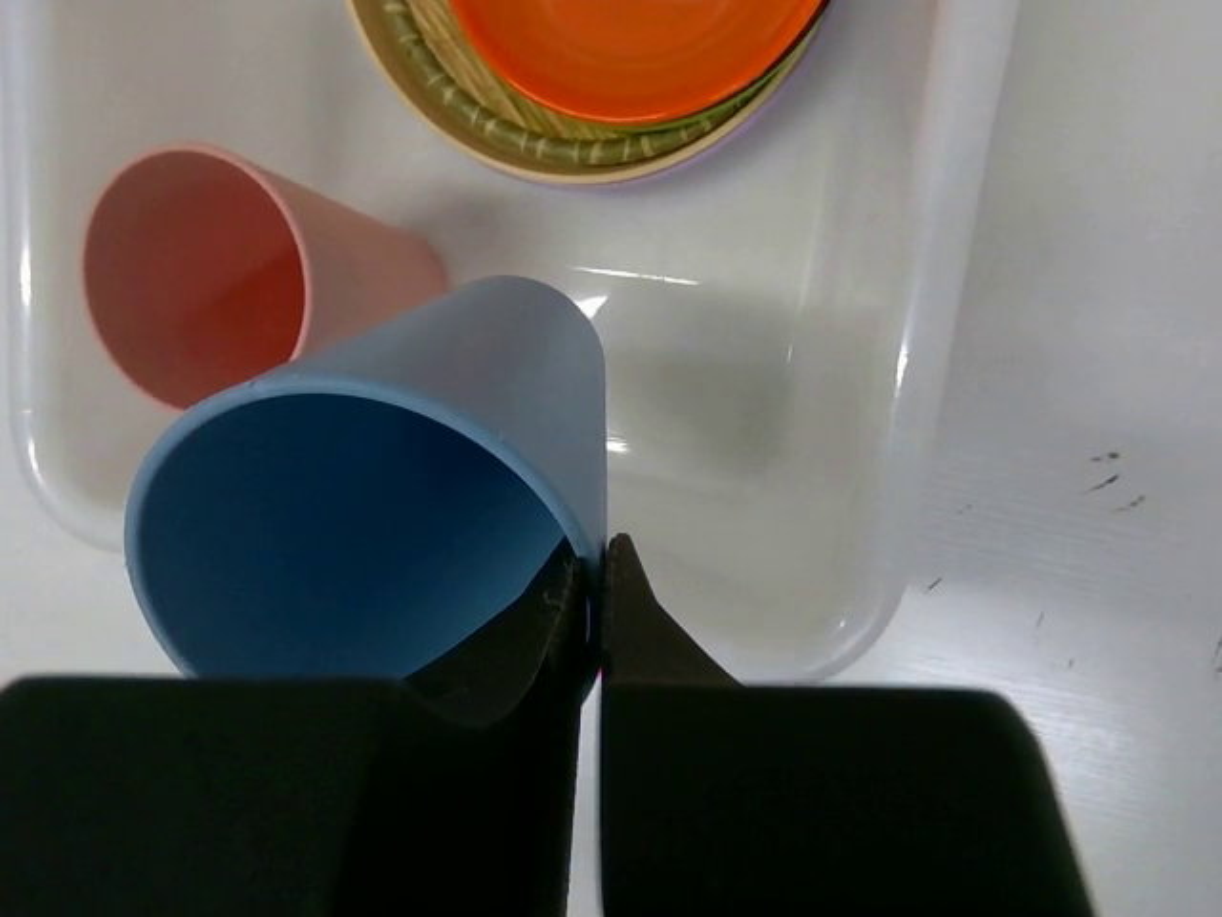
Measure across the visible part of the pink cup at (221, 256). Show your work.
Physical span ~ 9.0 cm
Opposite edges: (90, 314), (340, 205)
Apparent span = sqrt((340 - 90)**2 + (314 - 205)**2) = 273 px
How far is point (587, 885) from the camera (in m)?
0.07
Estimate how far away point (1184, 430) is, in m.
0.30
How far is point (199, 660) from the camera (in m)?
0.14
